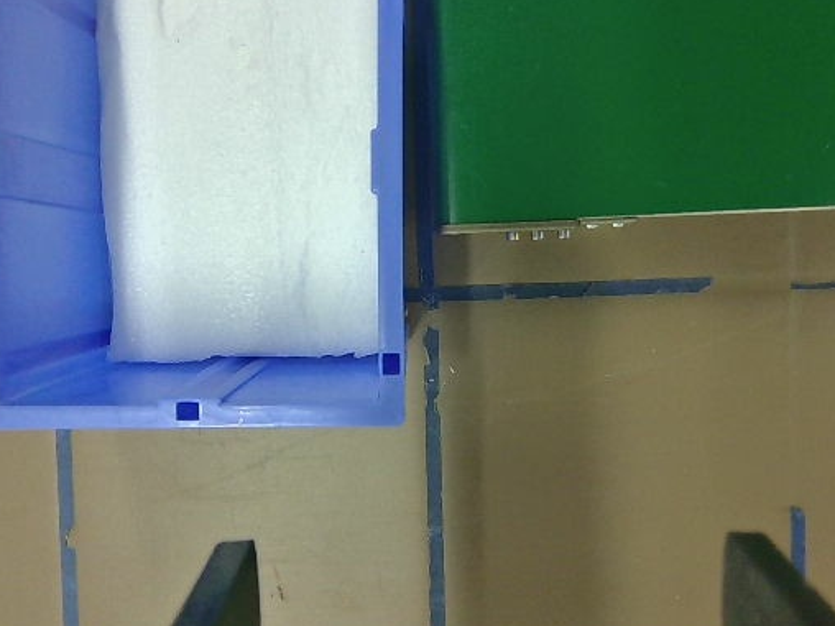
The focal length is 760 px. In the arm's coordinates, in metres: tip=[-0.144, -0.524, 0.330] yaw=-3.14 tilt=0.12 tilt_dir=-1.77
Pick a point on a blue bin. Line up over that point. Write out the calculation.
Blue bin: at (43, 373)
Spot straight below the gripper: (437, 374)
Gap right in the image ≈ -0.206 m
Gap up in the image ≈ 0.016 m
Image right, in the arm's axes = (cos(yaw), sin(yaw)) = (cos(-3.14), sin(-3.14)) = (-1.000, -0.002)
Image up, in the arm's axes = (-sin(yaw), cos(yaw)) = (0.002, -1.000)
Move = gap right * image right + gap up * image up = -0.206 * (-1.000, -0.002) + 0.016 * (0.002, -1.000) = (0.206, -0.016) m
Goal = tip + move = (-0.144, -0.524) + (0.206, -0.016) = (0.062, -0.540) m
Distance to move = sqrt(0.206^2 + (-0.016)^2) = 0.207 m
Already lined up (within 0.02 m)? 0.207 >= 0.02, so no
